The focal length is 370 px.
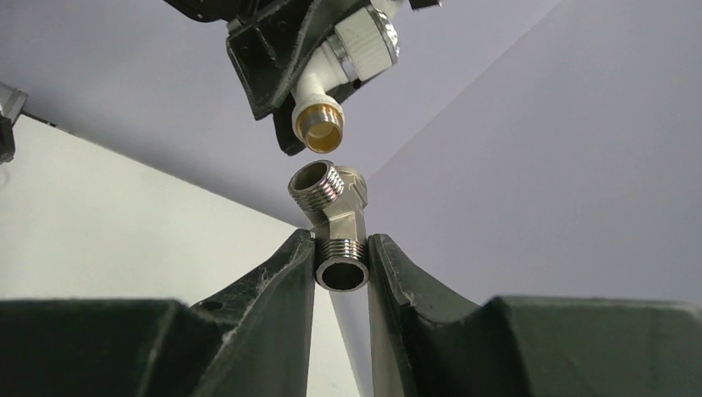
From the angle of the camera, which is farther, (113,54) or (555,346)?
(113,54)

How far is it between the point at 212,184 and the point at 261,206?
0.150m

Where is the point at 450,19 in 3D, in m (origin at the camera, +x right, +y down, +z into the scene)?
(0.211, -0.383, 0.775)

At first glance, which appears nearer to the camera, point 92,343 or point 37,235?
point 92,343

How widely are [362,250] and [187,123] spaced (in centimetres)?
74.8

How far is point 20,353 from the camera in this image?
3.0 centimetres

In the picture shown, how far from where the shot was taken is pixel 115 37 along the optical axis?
0.623m

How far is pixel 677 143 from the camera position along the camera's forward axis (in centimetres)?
59.6

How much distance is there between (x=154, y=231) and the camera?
2.189 feet

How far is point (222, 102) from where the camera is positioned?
0.763 meters

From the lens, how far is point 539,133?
2.480 feet

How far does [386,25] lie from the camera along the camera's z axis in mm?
214

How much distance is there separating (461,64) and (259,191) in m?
0.594

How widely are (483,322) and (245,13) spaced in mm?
336

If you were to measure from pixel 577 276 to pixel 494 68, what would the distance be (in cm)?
52.4

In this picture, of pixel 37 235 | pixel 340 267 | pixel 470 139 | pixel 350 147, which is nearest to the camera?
pixel 340 267

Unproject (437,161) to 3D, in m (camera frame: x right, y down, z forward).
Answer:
(0.214, -0.093, 0.910)

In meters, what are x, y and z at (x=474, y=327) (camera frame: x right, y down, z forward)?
(0.013, 0.014, 0.039)

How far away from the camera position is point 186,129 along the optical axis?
78.1 cm

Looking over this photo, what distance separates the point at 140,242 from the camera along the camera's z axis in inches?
24.79

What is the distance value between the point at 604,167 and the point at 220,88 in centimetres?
74.6

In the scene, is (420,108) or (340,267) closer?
(340,267)

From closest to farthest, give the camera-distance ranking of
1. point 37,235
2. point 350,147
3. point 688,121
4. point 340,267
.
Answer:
point 340,267
point 37,235
point 688,121
point 350,147
